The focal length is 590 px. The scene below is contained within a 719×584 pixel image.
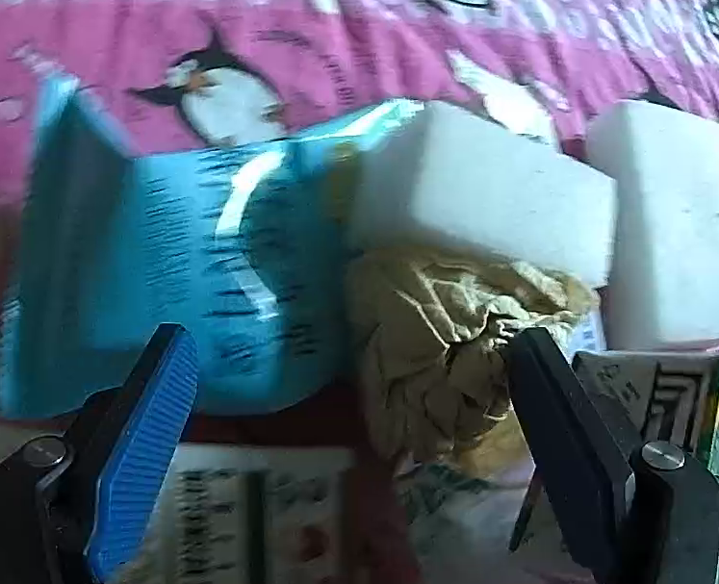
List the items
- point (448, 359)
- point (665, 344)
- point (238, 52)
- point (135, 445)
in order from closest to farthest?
point (135, 445), point (448, 359), point (665, 344), point (238, 52)

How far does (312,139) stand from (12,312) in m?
0.091

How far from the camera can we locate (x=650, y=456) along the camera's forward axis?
0.251 ft

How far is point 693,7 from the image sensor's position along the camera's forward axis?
10.29 inches

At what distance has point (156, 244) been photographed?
125 mm

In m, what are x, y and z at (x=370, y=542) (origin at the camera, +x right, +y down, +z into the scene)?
(0.003, 0.061, 0.136)

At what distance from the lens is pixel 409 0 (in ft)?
0.700

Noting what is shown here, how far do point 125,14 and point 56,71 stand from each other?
0.109 ft

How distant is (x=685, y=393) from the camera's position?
99 mm

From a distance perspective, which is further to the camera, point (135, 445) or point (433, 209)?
point (433, 209)

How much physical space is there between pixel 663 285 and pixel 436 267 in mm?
95

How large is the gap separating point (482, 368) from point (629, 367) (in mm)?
30

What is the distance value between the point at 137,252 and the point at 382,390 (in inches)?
2.40

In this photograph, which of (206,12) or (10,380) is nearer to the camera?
(10,380)

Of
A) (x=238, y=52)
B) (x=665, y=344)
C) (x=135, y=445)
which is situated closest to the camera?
(x=135, y=445)

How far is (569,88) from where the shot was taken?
0.222 metres

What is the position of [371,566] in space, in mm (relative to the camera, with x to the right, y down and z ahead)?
(3, 67, 134)

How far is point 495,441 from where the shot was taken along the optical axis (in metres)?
0.122

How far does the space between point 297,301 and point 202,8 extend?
0.412 ft

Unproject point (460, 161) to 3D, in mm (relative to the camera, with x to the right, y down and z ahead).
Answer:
(21, -27, 121)

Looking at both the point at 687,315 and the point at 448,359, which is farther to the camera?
the point at 687,315

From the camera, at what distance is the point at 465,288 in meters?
0.119

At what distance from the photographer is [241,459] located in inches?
5.25
